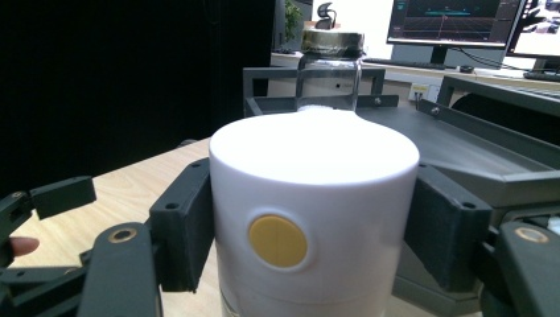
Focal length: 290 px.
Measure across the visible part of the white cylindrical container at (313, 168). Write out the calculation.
Real size: about 5.3 cm
Edge pixels: (215, 213), (407, 213)
Size in the image = 407 - 215 = 192 px
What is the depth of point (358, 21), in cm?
279.5
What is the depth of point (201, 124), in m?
1.803
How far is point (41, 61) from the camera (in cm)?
103.1
